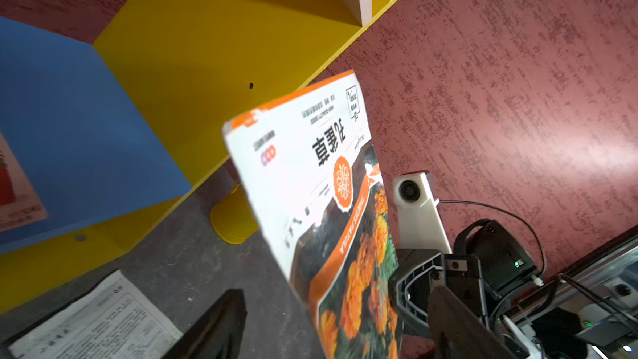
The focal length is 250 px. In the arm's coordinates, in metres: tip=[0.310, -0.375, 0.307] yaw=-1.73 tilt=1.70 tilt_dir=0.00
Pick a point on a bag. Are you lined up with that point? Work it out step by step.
Bag: pixel (329, 189)
Spot straight below the gripper: (335, 299)
Offset right in the picture ≈ -0.029 m
Offset up in the picture ≈ 0.017 m
Picture right, in the arm's axes = (cos(yaw), sin(yaw)) = (cos(-1.73), sin(-1.73)) = (-0.159, -0.987)
Picture up, in the arm's axes = (-sin(yaw), cos(yaw)) = (0.987, -0.159)
Move = offset right × picture right + offset up × picture up = -0.029 × (-0.159, -0.987) + 0.017 × (0.987, -0.159) = (0.021, 0.026) m
Target = tip + move = (0.310, -0.375) + (0.021, 0.026) = (0.331, -0.349) m
Length of the move = √(0.021² + 0.026²) = 0.033 m
Lined up (within 0.02 m)? 0.033 ≥ 0.02, so no
